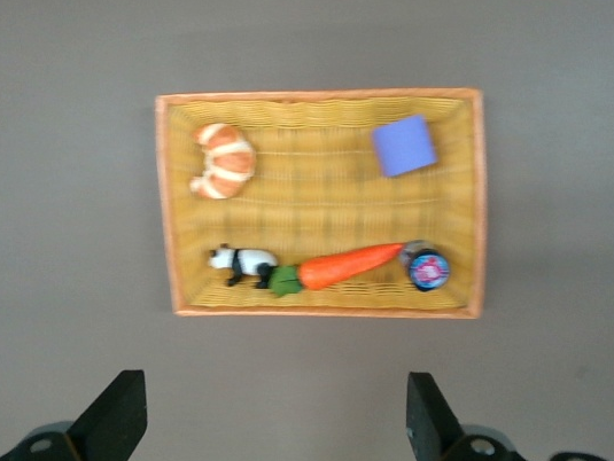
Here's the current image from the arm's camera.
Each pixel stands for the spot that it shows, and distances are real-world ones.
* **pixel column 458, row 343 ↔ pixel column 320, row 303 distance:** 21.2 cm
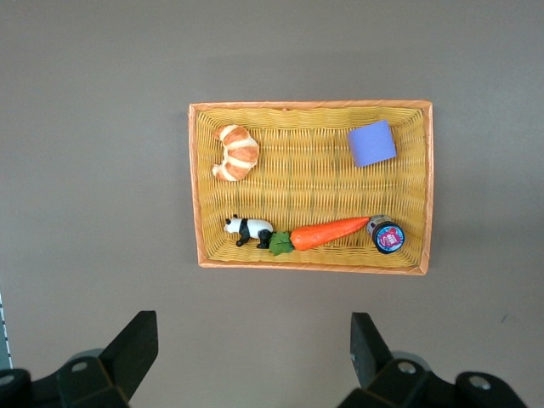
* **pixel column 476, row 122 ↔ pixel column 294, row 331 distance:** 50.8 cm
